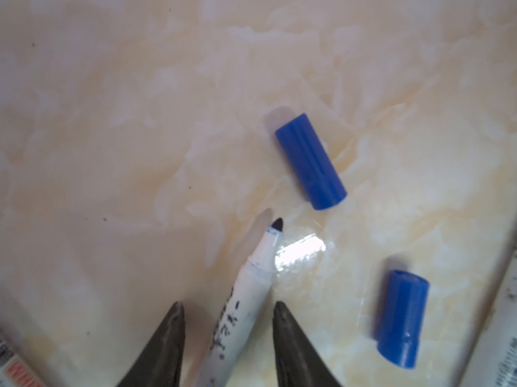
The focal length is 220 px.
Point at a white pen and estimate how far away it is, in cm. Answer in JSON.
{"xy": [239, 314], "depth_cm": 8.6}
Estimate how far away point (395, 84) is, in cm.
9.5
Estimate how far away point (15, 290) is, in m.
0.093
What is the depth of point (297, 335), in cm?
7.3
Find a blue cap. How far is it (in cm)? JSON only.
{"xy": [297, 136], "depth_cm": 8.5}
